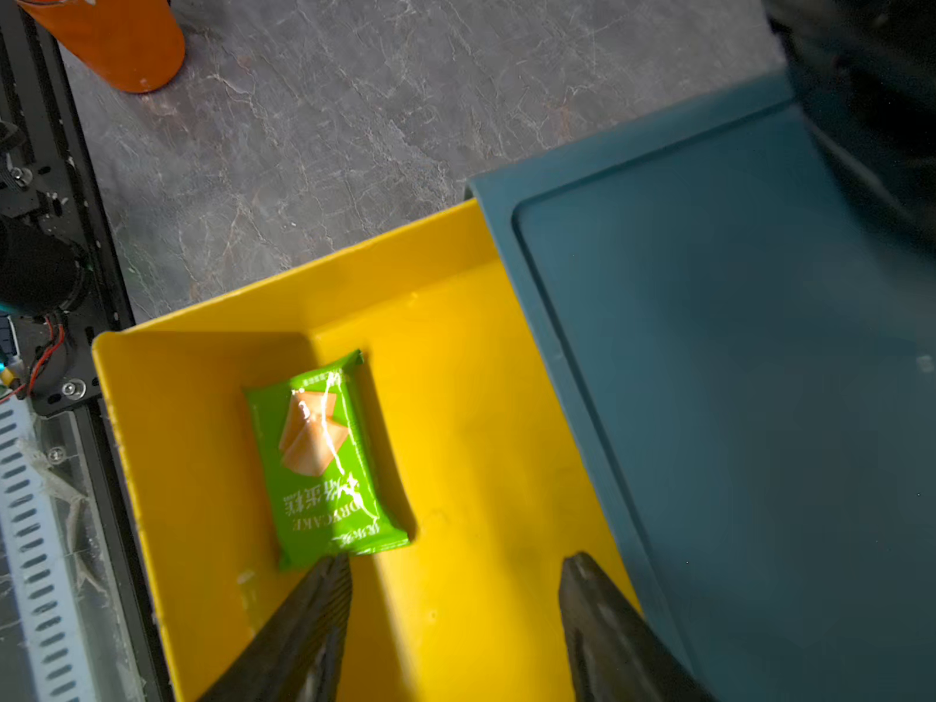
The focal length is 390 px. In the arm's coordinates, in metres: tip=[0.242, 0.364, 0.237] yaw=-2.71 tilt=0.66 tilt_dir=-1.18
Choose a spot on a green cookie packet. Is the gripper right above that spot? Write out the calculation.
Green cookie packet: at (331, 518)
Going straight down, the gripper lands at: (452, 514)
Offset right in the picture ≈ -0.047 m
Offset up in the picture ≈ 0.000 m
Picture right, in the arm's axes = (cos(yaw), sin(yaw)) = (cos(-2.71), sin(-2.71)) = (-0.908, -0.418)
Picture up, in the arm's axes = (-sin(yaw), cos(yaw)) = (0.418, -0.908)
Move = offset right × picture right + offset up × picture up = -0.047 × (-0.908, -0.418) + 0.000 × (0.418, -0.908) = (0.043, 0.020) m
Target = tip + move = (0.242, 0.364) + (0.043, 0.020) = (0.285, 0.384) m
Length of the move = √(0.043² + 0.020²) = 0.047 m
Lined up (within 0.02 m)? 0.047 ≥ 0.02, so no
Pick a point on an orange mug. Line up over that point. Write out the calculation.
Orange mug: at (124, 37)
Going straight down, the gripper lands at: (452, 514)
Offset right in the picture ≈ -0.259 m
Offset up in the picture ≈ 0.317 m
Picture right, in the arm's axes = (cos(yaw), sin(yaw)) = (cos(-2.71), sin(-2.71)) = (-0.908, -0.418)
Picture up, in the arm's axes = (-sin(yaw), cos(yaw)) = (0.418, -0.908)
Move = offset right × picture right + offset up × picture up = -0.259 × (-0.908, -0.418) + 0.317 × (0.418, -0.908) = (0.368, -0.180) m
Target = tip + move = (0.242, 0.364) + (0.368, -0.180) = (0.610, 0.184) m
Length of the move = √(0.368² + (-0.180)²) = 0.410 m
Already lined up (within 0.02 m)? 0.410 ≥ 0.02, so no
